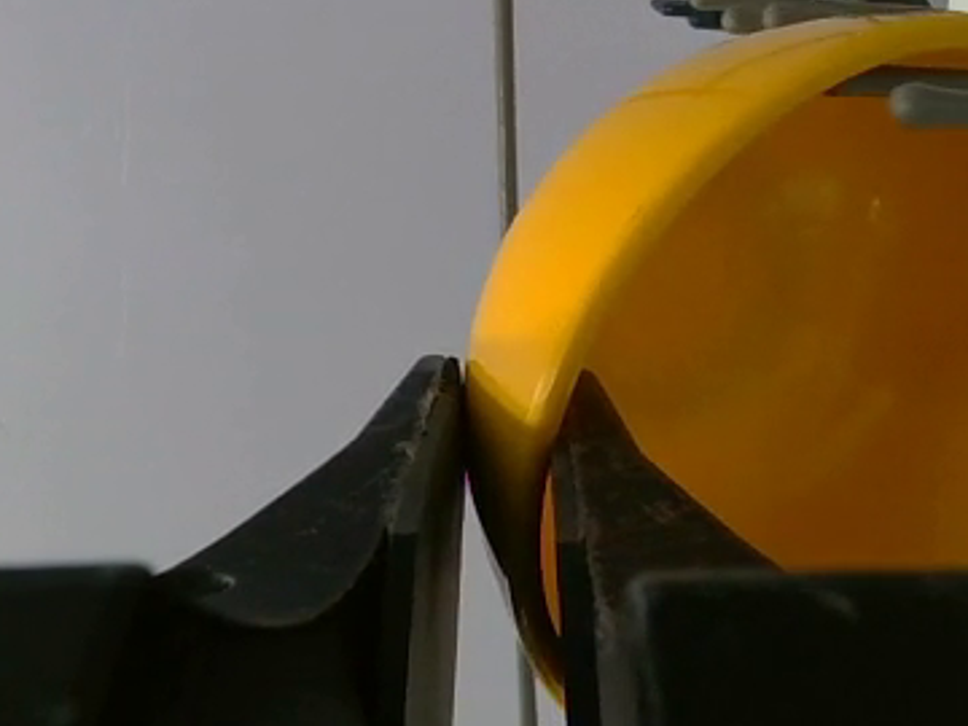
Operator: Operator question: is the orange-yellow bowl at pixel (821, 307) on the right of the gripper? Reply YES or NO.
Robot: YES
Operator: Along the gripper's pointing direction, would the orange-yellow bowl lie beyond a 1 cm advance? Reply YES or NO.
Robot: YES
